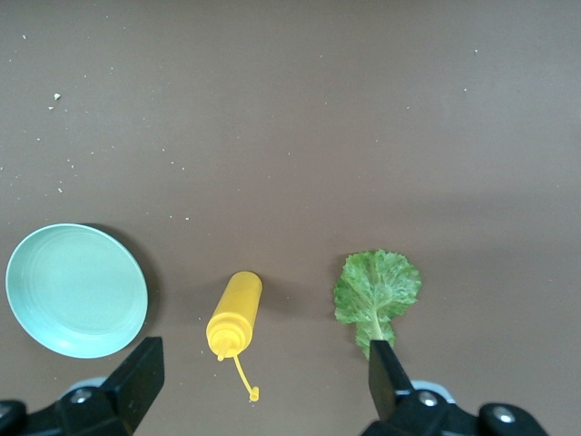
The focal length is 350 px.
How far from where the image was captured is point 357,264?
46.6cm

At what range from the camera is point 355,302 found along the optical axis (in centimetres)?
47.9

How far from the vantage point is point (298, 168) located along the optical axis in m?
0.462

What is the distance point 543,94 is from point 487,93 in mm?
68

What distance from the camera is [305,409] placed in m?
0.535

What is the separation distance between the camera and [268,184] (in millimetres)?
468

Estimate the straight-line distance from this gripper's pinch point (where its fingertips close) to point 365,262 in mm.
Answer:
323

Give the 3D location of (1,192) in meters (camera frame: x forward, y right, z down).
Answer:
(0.483, -0.404, -0.038)

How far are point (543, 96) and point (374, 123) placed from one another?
211 mm

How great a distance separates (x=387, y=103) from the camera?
0.442 meters

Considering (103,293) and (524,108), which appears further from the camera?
(103,293)

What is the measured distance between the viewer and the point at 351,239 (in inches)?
18.85

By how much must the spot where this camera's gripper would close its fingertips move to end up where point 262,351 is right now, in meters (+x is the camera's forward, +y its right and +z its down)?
(0.354, -0.033, 0.134)

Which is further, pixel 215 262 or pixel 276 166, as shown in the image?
pixel 215 262

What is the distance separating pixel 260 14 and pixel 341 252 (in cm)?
32.1

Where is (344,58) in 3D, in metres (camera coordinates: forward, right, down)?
(0.433, 0.064, -0.199)

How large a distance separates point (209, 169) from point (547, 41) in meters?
0.447

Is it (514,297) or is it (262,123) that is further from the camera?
(514,297)

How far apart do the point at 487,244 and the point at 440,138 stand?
0.522 ft

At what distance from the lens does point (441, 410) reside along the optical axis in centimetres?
9.9

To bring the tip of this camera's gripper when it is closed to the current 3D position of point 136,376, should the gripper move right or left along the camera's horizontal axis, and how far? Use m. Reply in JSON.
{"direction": "left", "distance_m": 0.044}

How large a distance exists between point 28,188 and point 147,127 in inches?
7.58

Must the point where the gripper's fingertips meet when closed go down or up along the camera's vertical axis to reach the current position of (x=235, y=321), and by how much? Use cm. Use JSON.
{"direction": "down", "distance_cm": 4.3}

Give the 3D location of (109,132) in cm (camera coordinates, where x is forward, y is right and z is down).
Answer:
(46.1, -24.2, -11.5)

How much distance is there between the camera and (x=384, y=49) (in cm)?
42.9
